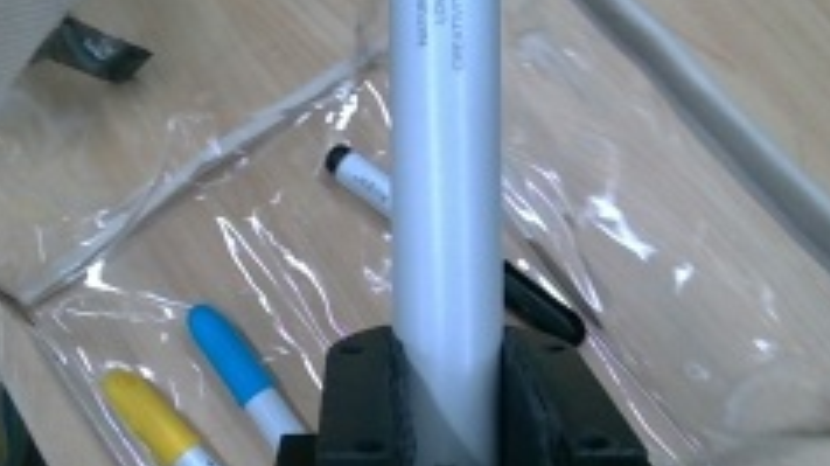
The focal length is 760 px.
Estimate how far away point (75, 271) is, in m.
0.331
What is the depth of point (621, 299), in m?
0.327
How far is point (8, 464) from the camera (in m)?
0.322
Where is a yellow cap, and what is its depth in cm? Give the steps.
Position in the image: (148, 415)
Edges: (109, 373), (182, 454)
Span in the image = sqrt((182 - 109)**2 + (454 - 373)**2) = 109 px
Real span ~ 4.5 cm
Depth = focal length * real span / span in the image = 760 * 4.5 / 109 = 31.4 cm
